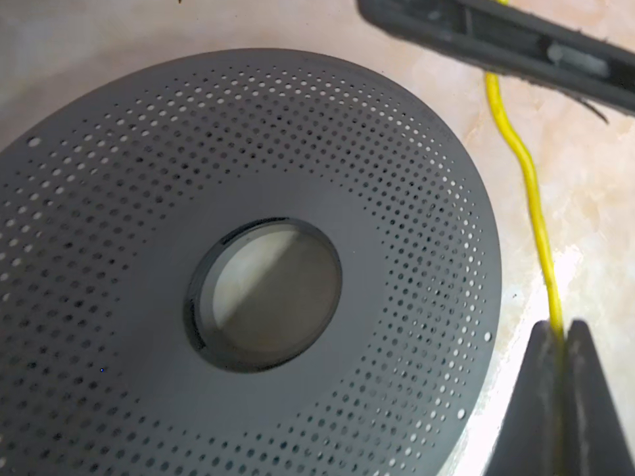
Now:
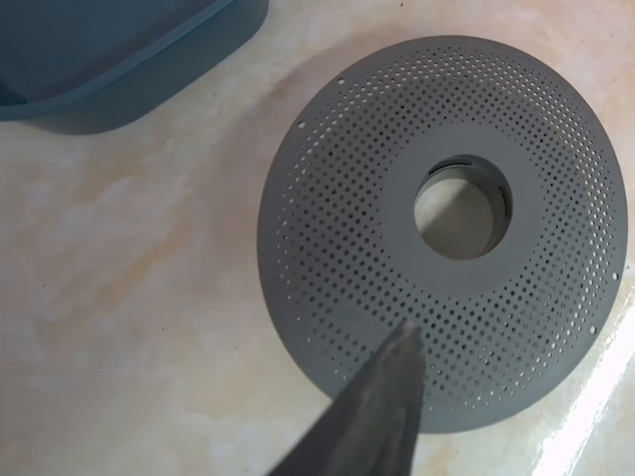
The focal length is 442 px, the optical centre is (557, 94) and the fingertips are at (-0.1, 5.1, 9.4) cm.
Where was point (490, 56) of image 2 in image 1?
[298, 73]
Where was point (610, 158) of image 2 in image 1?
[475, 185]
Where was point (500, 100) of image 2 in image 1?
[316, 134]
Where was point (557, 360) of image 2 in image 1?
[413, 470]
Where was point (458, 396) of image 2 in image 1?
out of view
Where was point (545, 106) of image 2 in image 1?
[384, 133]
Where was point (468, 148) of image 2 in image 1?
[271, 210]
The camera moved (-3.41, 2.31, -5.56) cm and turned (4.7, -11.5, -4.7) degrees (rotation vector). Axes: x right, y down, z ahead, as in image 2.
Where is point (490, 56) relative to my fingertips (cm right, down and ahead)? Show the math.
Match in image 1: (298, 73)
Lens distortion: small
Without the rotation = (298, 73) rotated by (-4.7, 11.5, 4.7) degrees = (407, 94)
Parallax in x = 407 − 490 = -83 px
Pixels from centre = 407 − 557 = -150 px
Depth = (focal length × move right − pixels from centre × move ahead) / parallax = (442 × (-3.41) − (-150) × (-5.56)) / (-83) = (-1507.22 − 834) / (-83) = -2341.22 / (-83) = 28.2 cm
Right of the camera ≈ -4.3 cm
Down from the camera ≈ -2.2 cm
Offset = (right, down, depth) − fingertips = (-4.3, -2.2, 28.2) − (-0.1, 5.1, 9.4) = (-4.2, -7.3, 18.8) cm
Between the fingers? no
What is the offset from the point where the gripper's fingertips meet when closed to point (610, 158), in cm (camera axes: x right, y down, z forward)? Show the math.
Match in image 1: (475, 185)
Lens distortion: small
Without the rotation = (475, 185) rotated by (-4.7, 11.5, 4.7) degrees = (555, 218)
Parallax in y = 218 − 158 = 60 px
Pixels from centre = 218 − 94 = 124 px
Depth = (focal length × move down − pixels from centre × move ahead) / parallax = (442 × 2.31 − 124 × (-5.56)) / 60 = (1021.02 − (-689.44)) / 60 = 1710.46 / 60 = 28.5 cm
Right of the camera ≈ 3.4 cm
Down from the camera ≈ 3.9 cm
Offset = (right, down, depth) − fingertips = (3.4, 3.9, 28.5) − (-0.1, 5.1, 9.4) = (3.5, -1.2, 19.1) cm
Between the fingers? no
